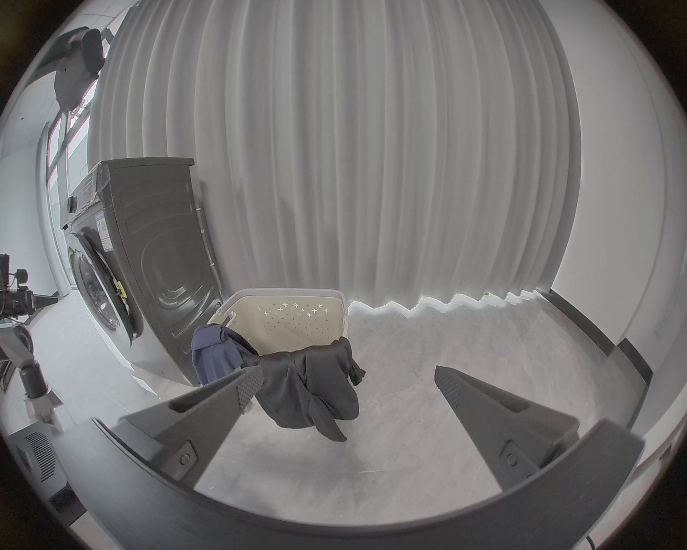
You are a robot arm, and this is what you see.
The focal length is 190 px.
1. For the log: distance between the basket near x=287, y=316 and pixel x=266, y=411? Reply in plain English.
The actual distance between the basket near x=287, y=316 and pixel x=266, y=411 is close to 0.31 m.
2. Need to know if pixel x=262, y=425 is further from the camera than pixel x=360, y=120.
No.
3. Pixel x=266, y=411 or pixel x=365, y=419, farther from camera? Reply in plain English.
Looking at pixel x=266, y=411 and pixel x=365, y=419, the one further back is pixel x=365, y=419.
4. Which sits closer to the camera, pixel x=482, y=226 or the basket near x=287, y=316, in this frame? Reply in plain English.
Of pixel x=482, y=226 and the basket near x=287, y=316, the shallower in depth is the basket near x=287, y=316.
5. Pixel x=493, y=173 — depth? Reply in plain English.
Pixel x=493, y=173 has a depth from the camera of 0.71 m.
